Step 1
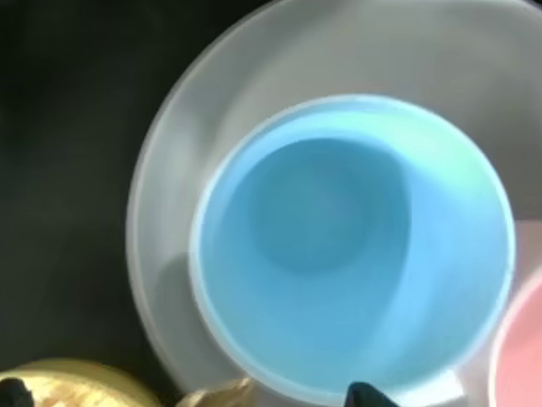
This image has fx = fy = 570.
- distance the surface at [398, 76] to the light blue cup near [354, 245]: 7 cm.
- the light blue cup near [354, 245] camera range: 23 cm.
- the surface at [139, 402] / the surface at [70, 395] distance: 3 cm.
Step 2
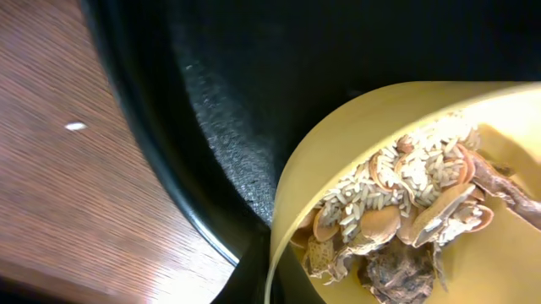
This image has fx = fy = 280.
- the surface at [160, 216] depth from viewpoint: 13 cm.
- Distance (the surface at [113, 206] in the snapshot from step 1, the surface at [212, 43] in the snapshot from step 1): 8 cm.
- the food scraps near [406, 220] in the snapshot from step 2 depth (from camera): 11 cm.
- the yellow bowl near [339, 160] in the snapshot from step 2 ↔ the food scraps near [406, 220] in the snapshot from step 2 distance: 6 cm.
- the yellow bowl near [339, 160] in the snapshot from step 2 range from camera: 7 cm.
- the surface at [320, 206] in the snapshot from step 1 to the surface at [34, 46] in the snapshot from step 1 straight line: 13 cm.
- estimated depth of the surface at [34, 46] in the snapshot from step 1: 22 cm.
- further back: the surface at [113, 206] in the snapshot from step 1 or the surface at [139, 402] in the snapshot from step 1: The surface at [113, 206] in the snapshot from step 1.
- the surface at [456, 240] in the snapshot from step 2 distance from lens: 13 cm.
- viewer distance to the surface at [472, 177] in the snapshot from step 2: 11 cm.
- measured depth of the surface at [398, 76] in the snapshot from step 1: 23 cm.
